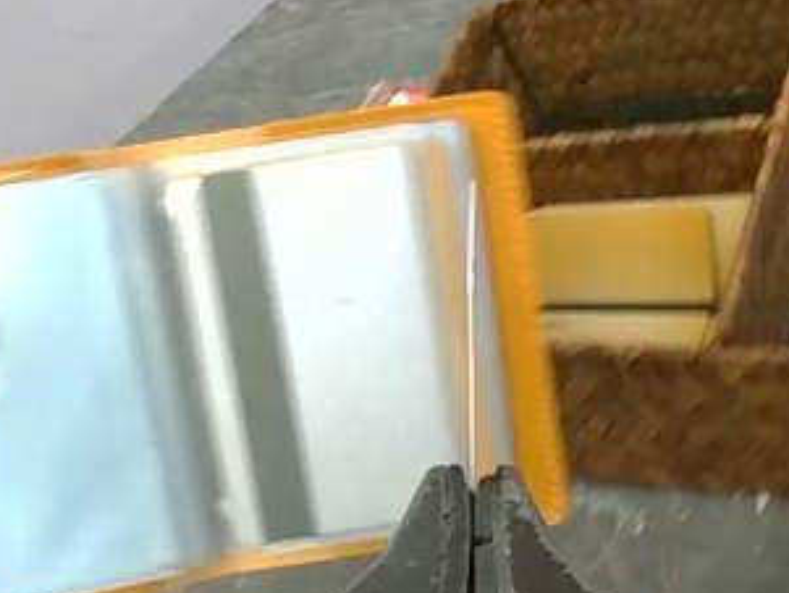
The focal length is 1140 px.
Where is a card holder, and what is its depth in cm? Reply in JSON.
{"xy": [203, 410], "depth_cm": 25.9}
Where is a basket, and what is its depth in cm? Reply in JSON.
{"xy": [727, 74], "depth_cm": 47.9}
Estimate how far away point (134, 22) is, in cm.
77.9
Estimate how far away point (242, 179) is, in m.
0.26
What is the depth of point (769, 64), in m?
0.47
